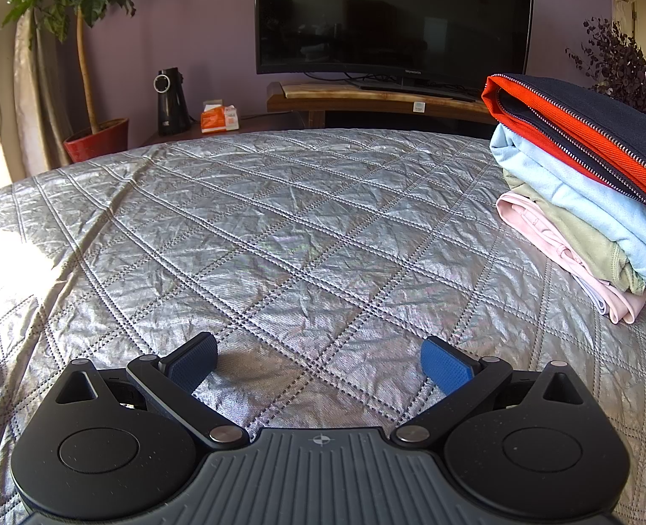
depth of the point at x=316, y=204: 261 mm.
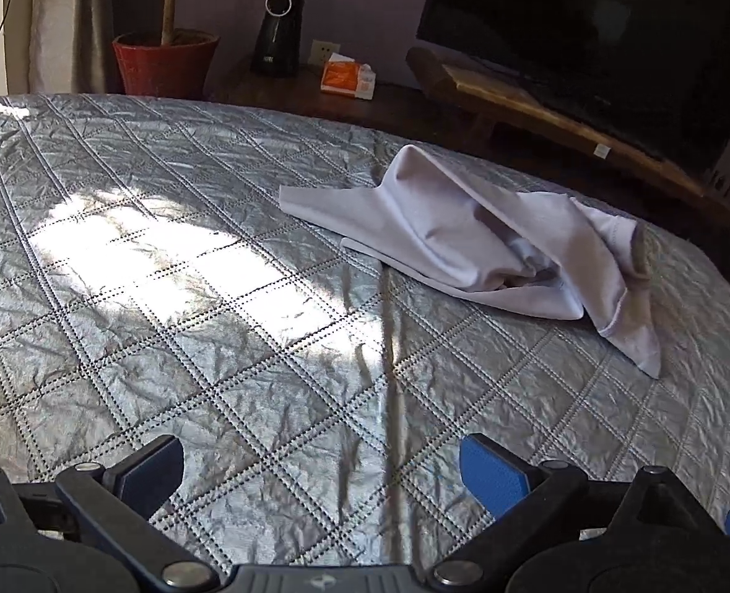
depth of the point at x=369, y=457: 227 mm.
